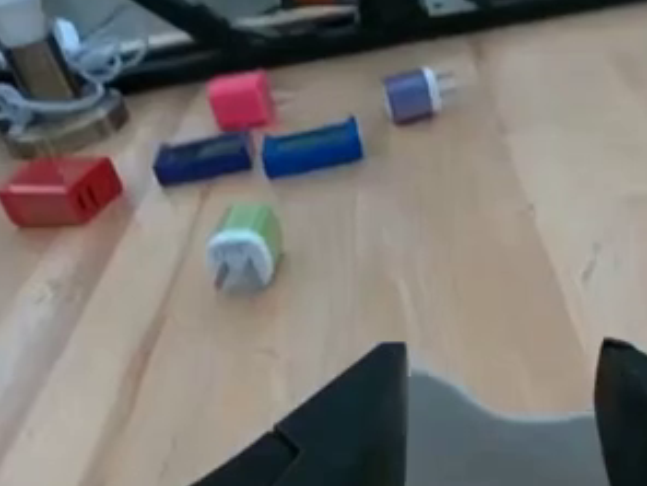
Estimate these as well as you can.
**I want to know how far point (x=191, y=248) is from the camera.
A) 683 millimetres
B) 145 millimetres
C) 408 millimetres
D) 243 millimetres**
C) 408 millimetres

**Is point (x=62, y=82) nearer than 300 millimetres to the camera or not?
A) No
B) Yes**
A) No

**From the camera, how far is point (x=436, y=454)?
A) 179 millimetres
B) 90 millimetres**
A) 179 millimetres

**Measure how much further back point (x=182, y=95) is relative to point (x=285, y=305).
A) 289 millimetres
B) 142 millimetres**
A) 289 millimetres

**Need the farther of point (x=602, y=184) and point (x=575, y=20) from the camera.
A) point (x=602, y=184)
B) point (x=575, y=20)**
B) point (x=575, y=20)

